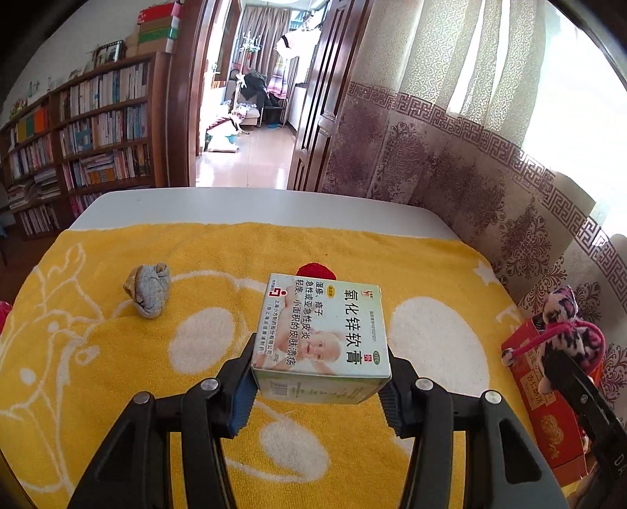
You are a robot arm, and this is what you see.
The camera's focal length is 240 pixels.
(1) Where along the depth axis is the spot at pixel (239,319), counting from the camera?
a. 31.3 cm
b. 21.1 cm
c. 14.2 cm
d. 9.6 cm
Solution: b.
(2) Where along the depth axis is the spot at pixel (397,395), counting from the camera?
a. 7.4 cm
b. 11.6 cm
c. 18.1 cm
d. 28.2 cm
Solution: a.
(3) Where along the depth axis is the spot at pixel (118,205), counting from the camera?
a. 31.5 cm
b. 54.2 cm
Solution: a.
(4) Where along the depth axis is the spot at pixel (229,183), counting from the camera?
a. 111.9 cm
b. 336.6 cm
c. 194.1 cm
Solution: c.
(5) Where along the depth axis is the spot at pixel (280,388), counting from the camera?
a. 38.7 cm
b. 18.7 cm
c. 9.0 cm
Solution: c.
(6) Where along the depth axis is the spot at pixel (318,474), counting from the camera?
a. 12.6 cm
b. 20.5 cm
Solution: a.
